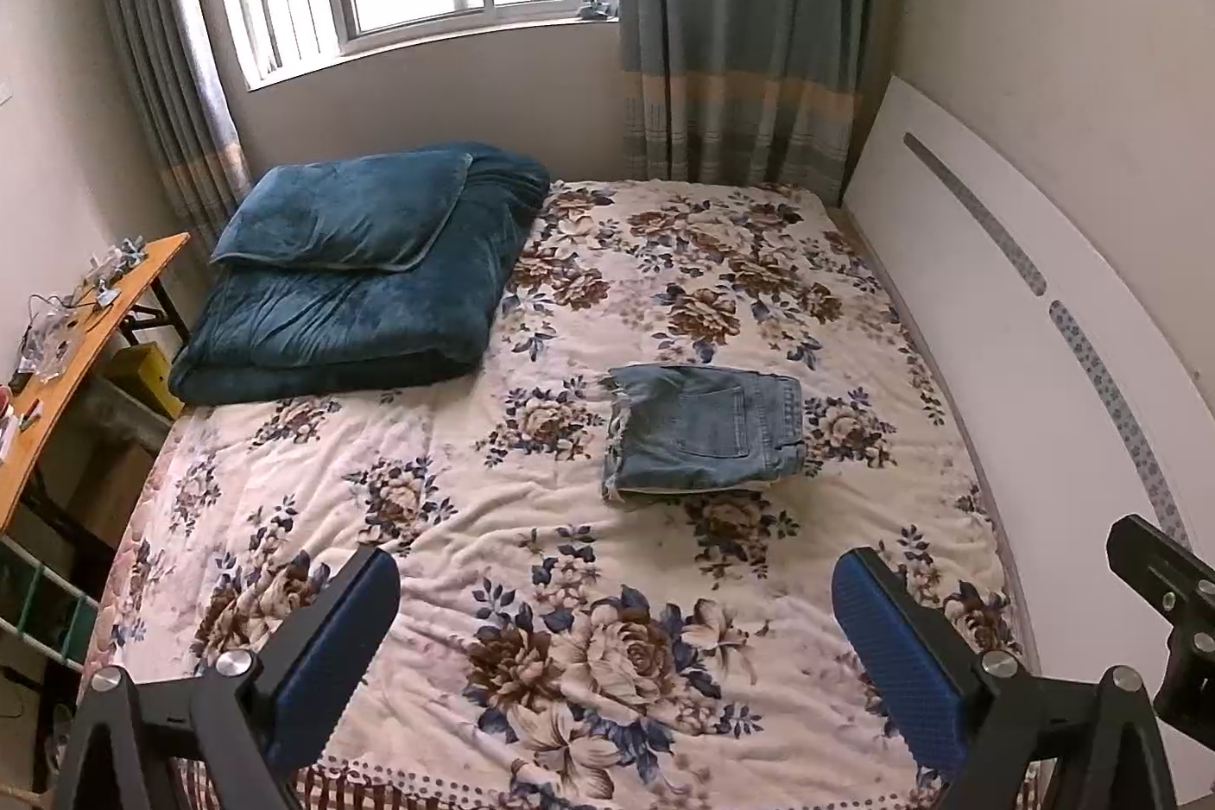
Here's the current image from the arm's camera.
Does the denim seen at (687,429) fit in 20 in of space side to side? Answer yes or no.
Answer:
Yes.
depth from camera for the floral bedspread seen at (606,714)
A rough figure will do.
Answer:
Somewhere near 65 cm.
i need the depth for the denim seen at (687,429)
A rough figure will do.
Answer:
Looks like 85 cm.
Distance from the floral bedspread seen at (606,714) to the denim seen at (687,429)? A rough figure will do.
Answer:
About 46 cm.
